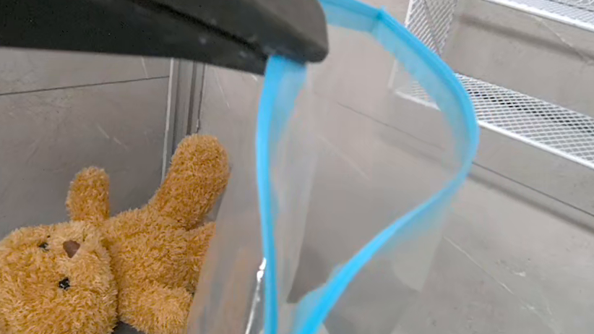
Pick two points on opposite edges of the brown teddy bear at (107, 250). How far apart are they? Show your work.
True size ≈ 17.2 cm
Edge pixels: (83, 170), (131, 325)
Size in the image = √((131 - 83)² + (325 - 170)²) = 162 px
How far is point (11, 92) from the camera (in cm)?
52.4
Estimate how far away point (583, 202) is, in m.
0.455
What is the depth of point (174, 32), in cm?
8.0
